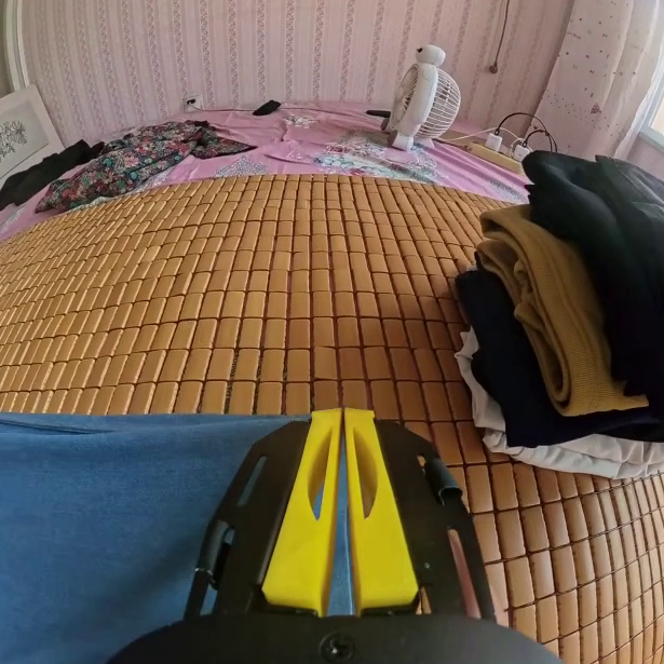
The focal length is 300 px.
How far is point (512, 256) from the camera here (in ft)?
0.74

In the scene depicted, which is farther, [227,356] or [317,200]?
[317,200]

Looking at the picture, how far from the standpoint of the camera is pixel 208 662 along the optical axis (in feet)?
0.09

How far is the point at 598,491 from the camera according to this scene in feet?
0.56

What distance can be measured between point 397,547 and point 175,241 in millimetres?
428

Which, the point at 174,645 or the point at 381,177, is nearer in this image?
the point at 174,645

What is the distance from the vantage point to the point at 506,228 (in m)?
0.21

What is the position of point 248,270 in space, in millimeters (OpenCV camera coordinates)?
(-91, -70, 330)

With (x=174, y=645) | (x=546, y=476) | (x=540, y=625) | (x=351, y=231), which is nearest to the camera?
(x=174, y=645)

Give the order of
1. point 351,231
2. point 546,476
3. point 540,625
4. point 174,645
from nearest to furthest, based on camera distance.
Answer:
point 174,645
point 540,625
point 546,476
point 351,231

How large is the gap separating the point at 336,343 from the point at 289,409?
0.08 meters

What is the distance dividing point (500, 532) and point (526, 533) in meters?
0.02

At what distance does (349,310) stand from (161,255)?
0.836 feet

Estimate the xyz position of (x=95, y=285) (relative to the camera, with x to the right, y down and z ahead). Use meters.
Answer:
(-0.299, -0.078, 0.323)

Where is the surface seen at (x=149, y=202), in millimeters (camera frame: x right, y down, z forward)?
(-314, -244, 466)

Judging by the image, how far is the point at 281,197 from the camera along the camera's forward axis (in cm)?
45.4

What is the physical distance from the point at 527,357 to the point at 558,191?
0.438 ft

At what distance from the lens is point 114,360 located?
24.9 cm

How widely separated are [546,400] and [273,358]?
0.21 m

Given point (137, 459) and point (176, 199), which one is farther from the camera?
point (176, 199)

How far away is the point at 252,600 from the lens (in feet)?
0.14

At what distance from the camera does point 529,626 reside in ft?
0.36

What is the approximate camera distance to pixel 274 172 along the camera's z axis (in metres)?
0.54
